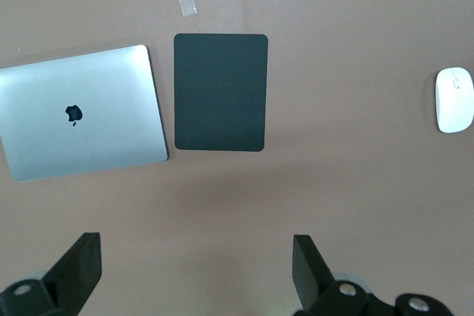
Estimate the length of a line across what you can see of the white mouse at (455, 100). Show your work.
True span ≈ 11.0 cm
Opposite edges: (455, 67), (455, 131)
Apparent span = 131 − 67 = 64 px
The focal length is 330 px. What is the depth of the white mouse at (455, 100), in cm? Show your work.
Depth = focal length × true span ÷ apparent span = 330 × 11.0 ÷ 64 = 56.7 cm
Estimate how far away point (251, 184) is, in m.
0.609
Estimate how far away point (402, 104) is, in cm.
57.2
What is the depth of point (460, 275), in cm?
62.2
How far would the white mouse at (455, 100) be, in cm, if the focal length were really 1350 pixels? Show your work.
Depth = focal length × true span ÷ apparent span = 1350 × 11.0 ÷ 64 = 232.0 cm
